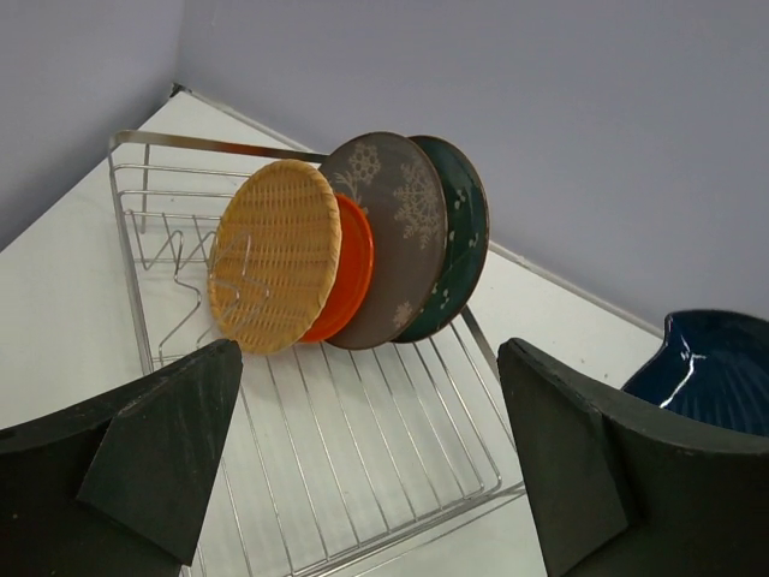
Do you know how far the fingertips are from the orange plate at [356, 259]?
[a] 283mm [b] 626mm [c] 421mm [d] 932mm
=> a
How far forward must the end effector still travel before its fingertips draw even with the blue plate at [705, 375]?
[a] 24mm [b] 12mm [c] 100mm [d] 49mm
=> c
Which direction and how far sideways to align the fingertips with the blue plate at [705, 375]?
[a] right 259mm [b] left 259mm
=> a
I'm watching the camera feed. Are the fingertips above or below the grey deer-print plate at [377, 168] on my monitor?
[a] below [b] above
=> a
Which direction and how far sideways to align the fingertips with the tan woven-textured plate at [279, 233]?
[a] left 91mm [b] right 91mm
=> a
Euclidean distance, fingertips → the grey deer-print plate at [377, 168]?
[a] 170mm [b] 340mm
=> b
